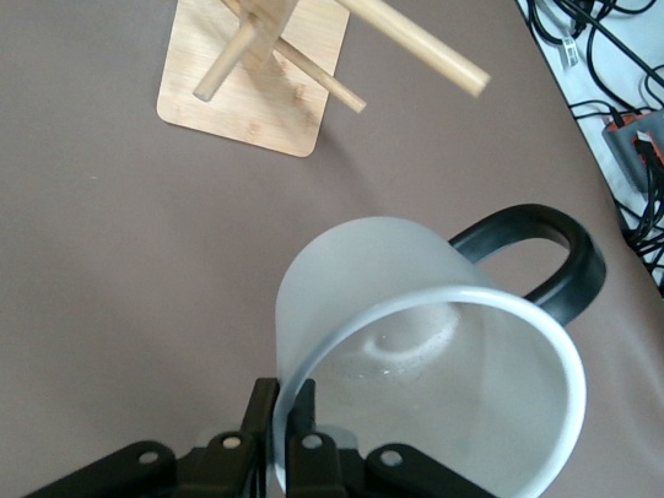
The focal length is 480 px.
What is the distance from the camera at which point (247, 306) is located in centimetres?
53.0

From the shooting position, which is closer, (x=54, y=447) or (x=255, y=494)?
(x=255, y=494)

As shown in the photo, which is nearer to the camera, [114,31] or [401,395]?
[401,395]

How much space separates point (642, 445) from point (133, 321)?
28.15 inches

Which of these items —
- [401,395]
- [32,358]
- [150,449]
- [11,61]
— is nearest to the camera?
[150,449]

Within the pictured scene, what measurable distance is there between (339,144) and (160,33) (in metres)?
0.207

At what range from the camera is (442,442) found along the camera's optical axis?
0.187 meters

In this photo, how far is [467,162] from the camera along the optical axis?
542 mm

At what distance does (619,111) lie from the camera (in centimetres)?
56.7

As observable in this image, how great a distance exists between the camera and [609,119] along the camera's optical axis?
568 mm

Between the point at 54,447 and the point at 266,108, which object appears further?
the point at 54,447

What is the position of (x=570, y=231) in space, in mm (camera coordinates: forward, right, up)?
(162, 80, 6)

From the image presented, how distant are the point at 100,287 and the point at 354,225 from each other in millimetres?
403

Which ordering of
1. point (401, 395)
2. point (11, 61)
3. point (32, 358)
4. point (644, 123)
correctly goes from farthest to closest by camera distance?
point (644, 123) > point (32, 358) > point (11, 61) > point (401, 395)

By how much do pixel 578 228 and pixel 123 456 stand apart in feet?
0.494

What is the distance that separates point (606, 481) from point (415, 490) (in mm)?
764

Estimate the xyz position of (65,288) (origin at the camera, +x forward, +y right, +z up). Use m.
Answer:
(0.486, -0.279, -0.042)

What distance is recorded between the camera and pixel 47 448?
1.717 feet

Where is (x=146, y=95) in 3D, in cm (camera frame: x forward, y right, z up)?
(45.8, -18.3, 15.2)

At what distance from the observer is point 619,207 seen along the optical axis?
1.961ft

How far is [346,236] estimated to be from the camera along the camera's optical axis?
0.581 feet

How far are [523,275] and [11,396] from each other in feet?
1.979

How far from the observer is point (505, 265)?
22.92 inches
